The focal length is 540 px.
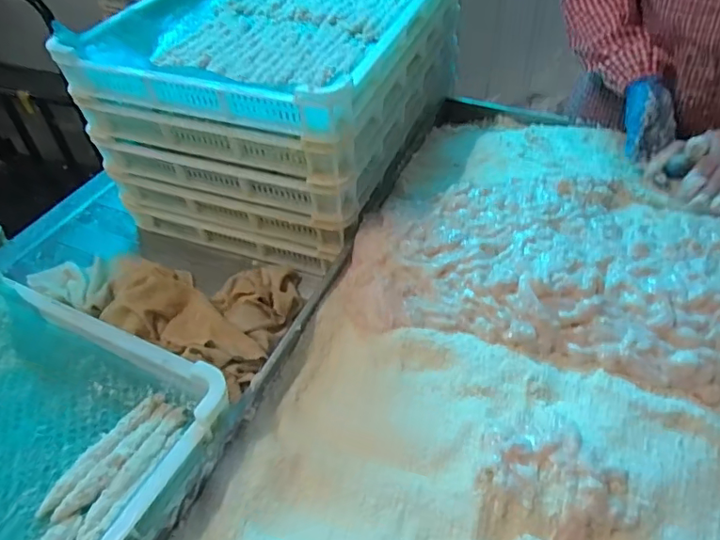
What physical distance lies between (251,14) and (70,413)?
2.002 ft

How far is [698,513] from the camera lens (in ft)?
1.47

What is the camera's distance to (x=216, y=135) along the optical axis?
2.237 ft

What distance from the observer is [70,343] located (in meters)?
0.62

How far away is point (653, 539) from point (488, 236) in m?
0.34

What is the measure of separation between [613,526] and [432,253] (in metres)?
0.33

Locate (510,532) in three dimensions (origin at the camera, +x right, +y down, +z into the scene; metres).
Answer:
(0.124, 0.214, 0.438)

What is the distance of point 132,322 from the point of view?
0.71 metres

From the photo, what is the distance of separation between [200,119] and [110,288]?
0.27 metres

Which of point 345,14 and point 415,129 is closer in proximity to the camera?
point 345,14

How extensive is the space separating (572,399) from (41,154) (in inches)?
90.05

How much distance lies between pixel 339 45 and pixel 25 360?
21.58 inches

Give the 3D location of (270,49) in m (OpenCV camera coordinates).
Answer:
(-0.120, -0.299, 0.729)

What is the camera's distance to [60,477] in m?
0.52

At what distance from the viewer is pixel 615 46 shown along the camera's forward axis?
0.83m

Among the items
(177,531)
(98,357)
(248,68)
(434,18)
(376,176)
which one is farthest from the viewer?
(434,18)

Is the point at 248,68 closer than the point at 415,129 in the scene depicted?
Yes

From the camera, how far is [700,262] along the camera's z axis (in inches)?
23.03

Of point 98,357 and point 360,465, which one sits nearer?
point 360,465

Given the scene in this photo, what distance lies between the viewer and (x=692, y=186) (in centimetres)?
70.2

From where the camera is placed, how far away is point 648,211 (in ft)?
2.26

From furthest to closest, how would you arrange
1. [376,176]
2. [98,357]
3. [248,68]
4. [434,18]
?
[434,18]
[376,176]
[248,68]
[98,357]

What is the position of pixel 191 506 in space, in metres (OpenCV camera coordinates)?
(-0.156, 0.221, 0.513)
